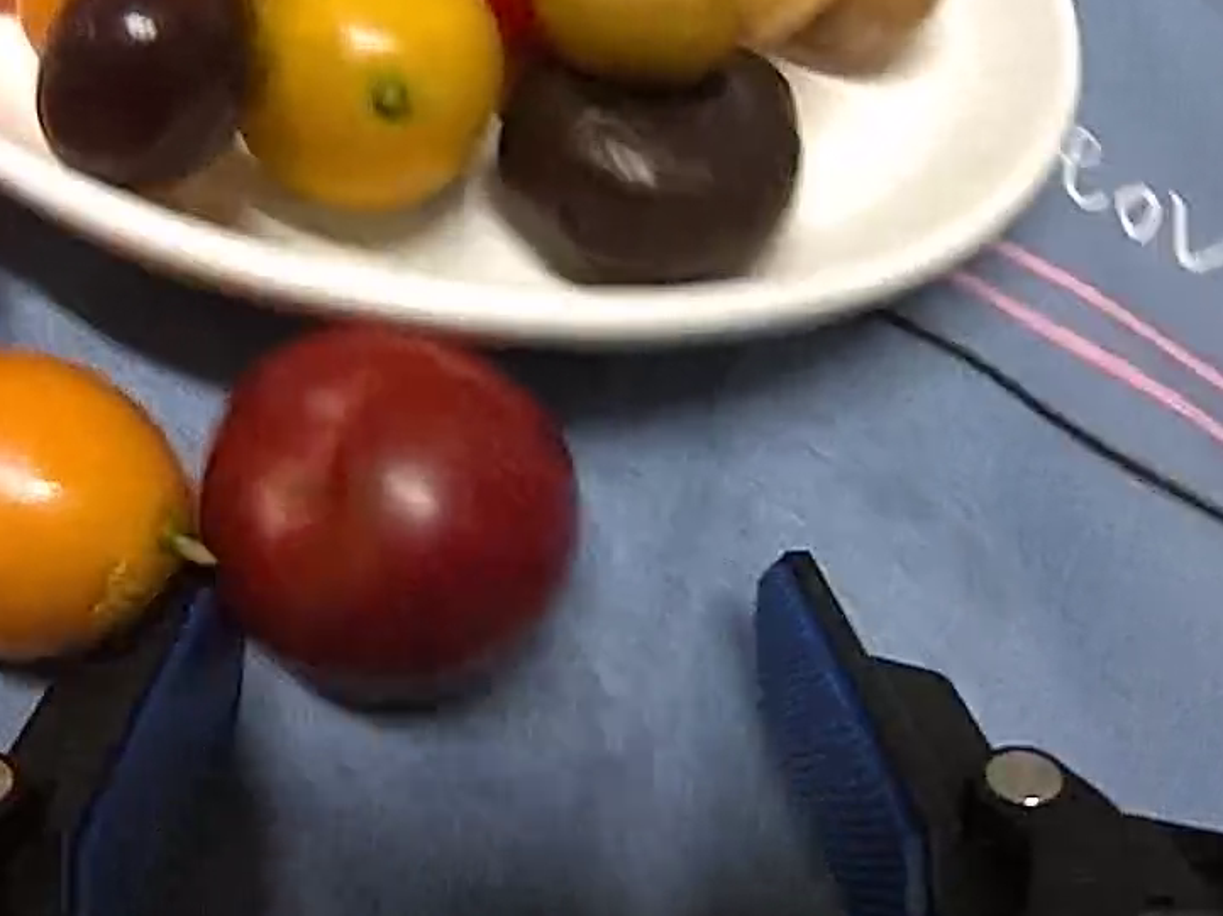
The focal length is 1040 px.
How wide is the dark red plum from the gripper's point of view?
3.9 cm
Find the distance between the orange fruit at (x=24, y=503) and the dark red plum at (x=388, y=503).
3.7 cm
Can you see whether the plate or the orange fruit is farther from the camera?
the plate
